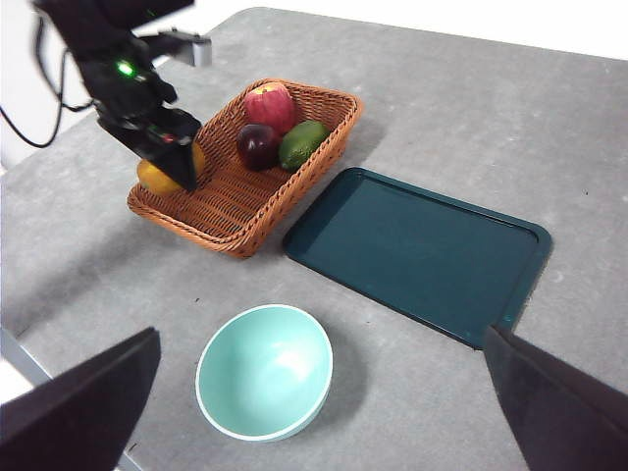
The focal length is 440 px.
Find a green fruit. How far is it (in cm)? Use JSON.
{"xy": [301, 143], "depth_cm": 55.9}
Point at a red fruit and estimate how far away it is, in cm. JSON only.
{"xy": [270, 103], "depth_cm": 60.3}
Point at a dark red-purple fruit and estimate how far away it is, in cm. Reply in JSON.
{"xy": [257, 143], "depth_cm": 57.2}
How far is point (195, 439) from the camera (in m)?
0.408
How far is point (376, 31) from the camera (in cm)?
82.6
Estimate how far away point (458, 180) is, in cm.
55.2
